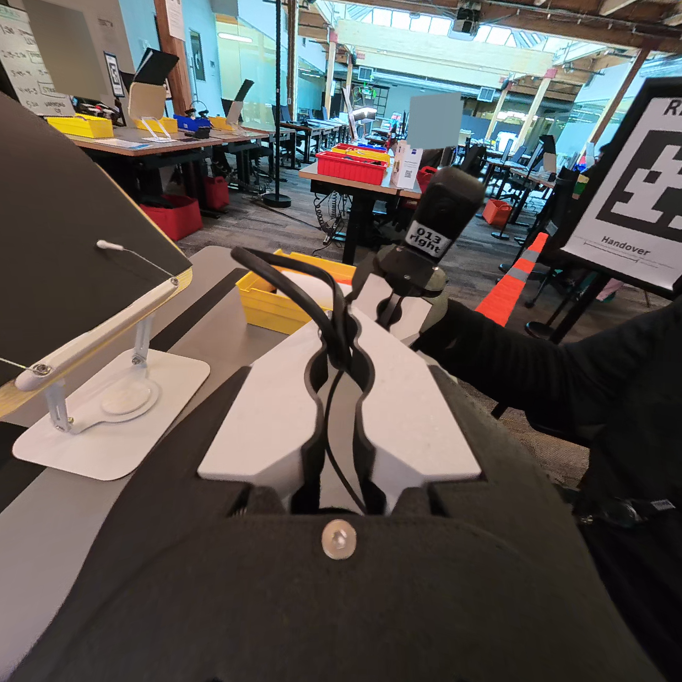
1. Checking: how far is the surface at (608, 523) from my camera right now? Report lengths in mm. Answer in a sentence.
The z-distance from the camera to the surface at (608, 523) is 308 mm.
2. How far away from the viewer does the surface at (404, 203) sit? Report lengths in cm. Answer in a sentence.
Along the camera's viewing axis, the surface at (404, 203) is 186.0 cm out.
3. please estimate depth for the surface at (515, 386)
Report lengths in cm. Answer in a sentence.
Seen from the camera, the surface at (515, 386) lies at a depth of 40.6 cm.
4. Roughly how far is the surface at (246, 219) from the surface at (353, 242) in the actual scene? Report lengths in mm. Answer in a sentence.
The surface at (246, 219) and the surface at (353, 242) sit about 1785 mm from each other.
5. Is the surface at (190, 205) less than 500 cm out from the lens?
Yes
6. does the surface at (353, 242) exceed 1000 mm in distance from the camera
Yes
